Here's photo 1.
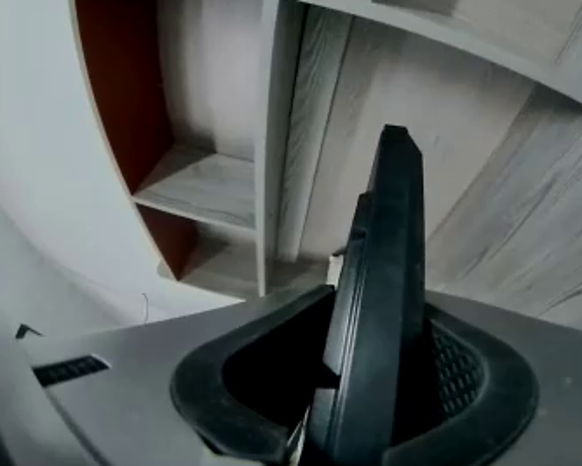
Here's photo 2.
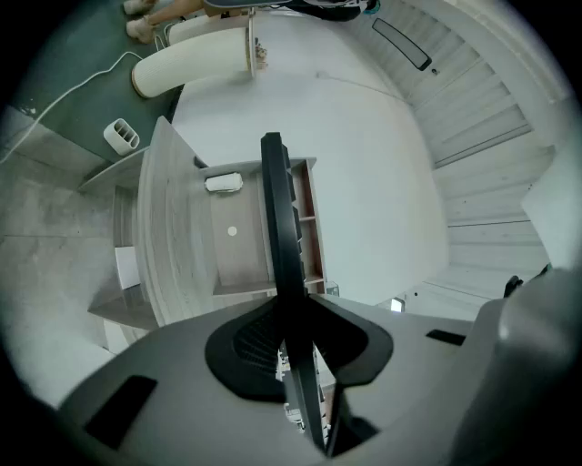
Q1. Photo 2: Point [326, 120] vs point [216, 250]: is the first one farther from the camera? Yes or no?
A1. Yes

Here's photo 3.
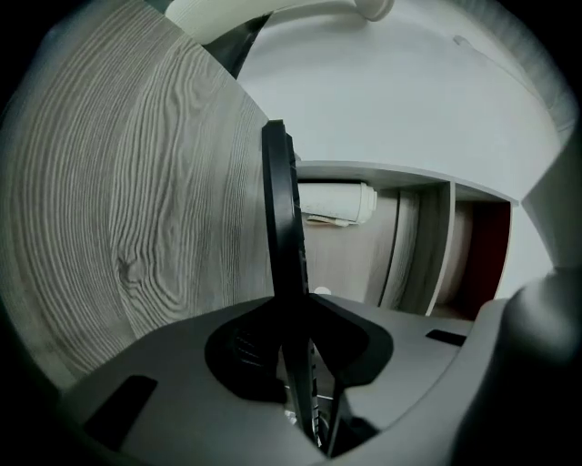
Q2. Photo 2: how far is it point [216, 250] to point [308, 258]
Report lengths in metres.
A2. 0.524

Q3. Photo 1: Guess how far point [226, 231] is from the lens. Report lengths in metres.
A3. 0.712

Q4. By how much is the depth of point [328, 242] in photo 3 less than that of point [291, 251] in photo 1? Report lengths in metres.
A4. 0.350

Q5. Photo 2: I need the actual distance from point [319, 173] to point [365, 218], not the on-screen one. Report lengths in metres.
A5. 0.427

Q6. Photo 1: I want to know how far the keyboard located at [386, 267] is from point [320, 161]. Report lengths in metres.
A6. 0.381

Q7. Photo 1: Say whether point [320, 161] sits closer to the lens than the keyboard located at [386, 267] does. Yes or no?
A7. No

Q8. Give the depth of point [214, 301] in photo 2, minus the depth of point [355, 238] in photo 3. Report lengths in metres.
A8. 0.217

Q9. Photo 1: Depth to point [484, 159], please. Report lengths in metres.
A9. 0.351

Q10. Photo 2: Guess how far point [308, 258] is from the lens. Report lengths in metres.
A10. 0.762

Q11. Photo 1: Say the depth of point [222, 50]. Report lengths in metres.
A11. 0.323

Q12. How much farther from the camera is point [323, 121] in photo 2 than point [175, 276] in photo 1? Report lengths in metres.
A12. 0.155

